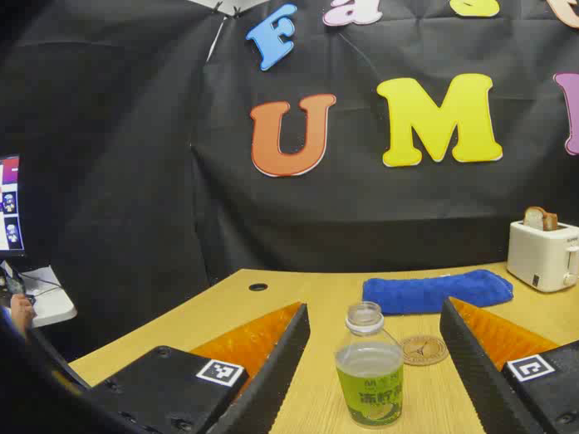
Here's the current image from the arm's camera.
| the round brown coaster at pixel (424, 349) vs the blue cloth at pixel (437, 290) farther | the blue cloth |
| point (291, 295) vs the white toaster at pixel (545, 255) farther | point (291, 295) |
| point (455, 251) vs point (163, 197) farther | point (163, 197) |
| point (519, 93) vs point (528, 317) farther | point (519, 93) |
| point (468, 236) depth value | 58 centimeters |
